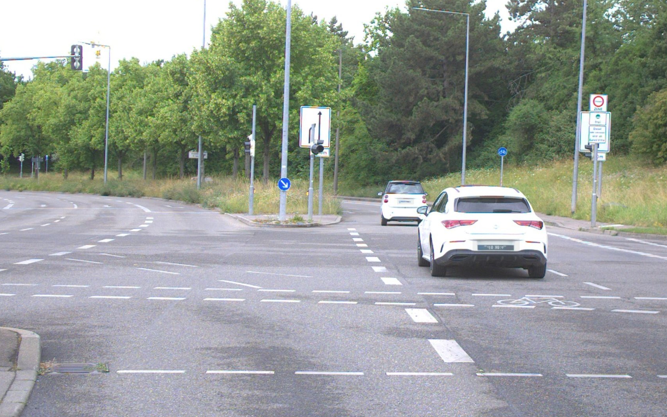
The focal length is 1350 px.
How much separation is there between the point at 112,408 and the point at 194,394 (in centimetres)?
78

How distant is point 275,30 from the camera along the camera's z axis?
61638mm

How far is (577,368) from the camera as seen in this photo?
10.8 meters

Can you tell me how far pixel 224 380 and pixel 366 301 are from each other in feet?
22.0

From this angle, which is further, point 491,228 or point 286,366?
point 491,228

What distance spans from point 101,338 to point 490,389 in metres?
4.18

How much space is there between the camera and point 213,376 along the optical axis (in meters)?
10.2

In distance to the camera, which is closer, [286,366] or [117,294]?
[286,366]

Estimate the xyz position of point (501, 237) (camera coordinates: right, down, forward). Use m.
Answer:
(2.49, 0.42, 19.93)

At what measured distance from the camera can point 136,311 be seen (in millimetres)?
14790

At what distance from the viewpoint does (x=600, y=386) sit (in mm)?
9849

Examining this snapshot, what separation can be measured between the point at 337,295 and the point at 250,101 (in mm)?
44023

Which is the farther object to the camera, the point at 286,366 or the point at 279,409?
the point at 286,366

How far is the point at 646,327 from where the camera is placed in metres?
13.9

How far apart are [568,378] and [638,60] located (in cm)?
7189

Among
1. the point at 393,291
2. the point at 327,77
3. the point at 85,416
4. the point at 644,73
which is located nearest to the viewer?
the point at 85,416

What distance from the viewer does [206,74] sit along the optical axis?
69.8m

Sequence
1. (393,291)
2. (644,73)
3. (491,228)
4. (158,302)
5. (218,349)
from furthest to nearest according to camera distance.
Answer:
(644,73) → (491,228) → (393,291) → (158,302) → (218,349)

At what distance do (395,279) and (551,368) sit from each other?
9.94 metres

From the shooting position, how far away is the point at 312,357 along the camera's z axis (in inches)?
446

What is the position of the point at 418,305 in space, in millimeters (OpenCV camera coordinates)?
(1022, 1153, 16090)

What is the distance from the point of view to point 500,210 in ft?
66.0

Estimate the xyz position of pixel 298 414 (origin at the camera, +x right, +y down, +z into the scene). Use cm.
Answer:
(-23, 131, 865)
